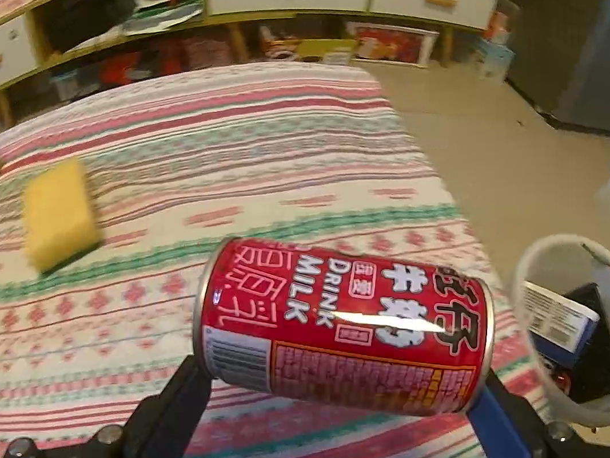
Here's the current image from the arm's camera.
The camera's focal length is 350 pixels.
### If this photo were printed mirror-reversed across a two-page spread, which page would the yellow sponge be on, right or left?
right

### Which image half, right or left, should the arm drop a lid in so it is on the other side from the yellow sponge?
right

